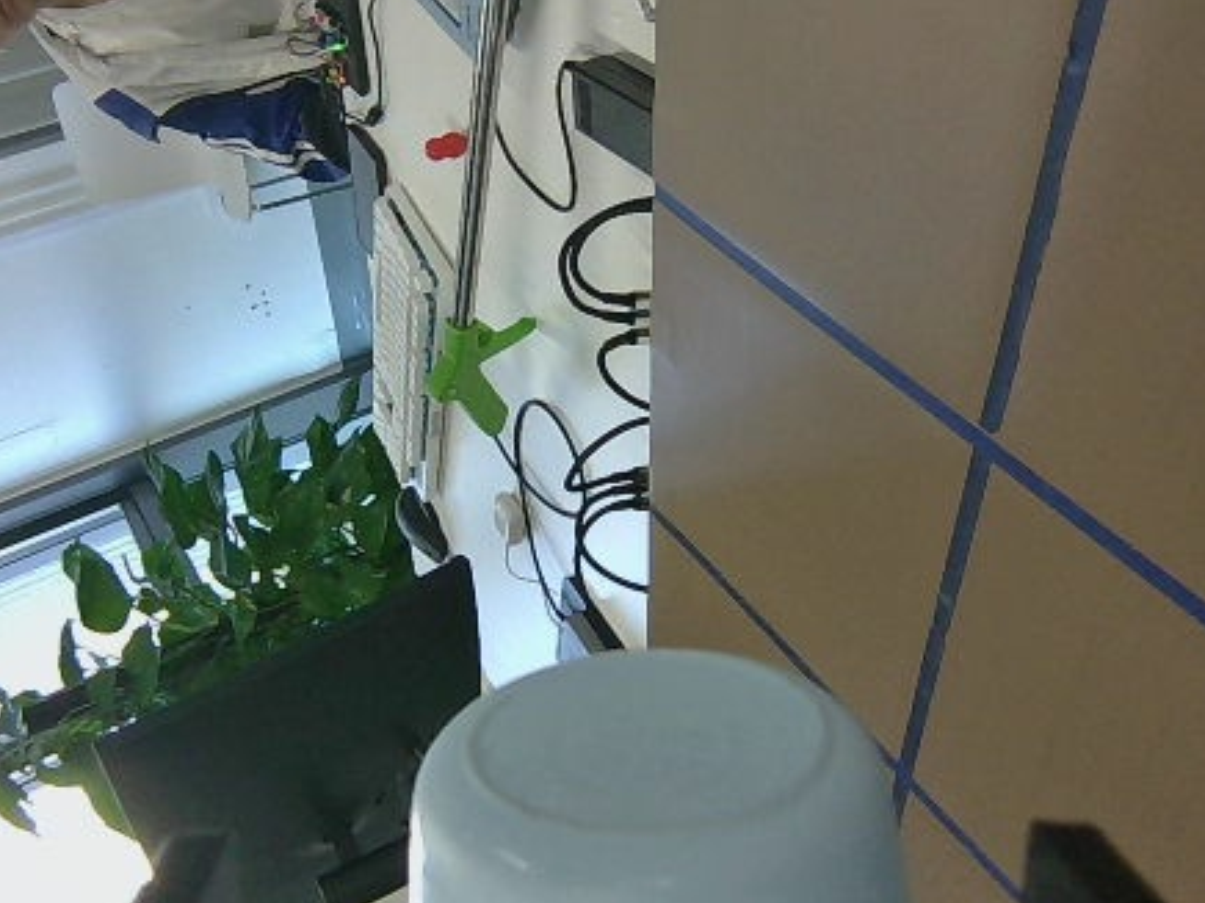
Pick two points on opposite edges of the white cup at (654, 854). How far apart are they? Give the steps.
Physical span ≈ 5.7 cm
Endpoints: (413, 854), (899, 854)
Span in the image = 899 - 413 = 486 px
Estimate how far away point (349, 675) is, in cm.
103.1
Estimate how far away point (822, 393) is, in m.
0.618
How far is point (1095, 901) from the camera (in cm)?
12.6
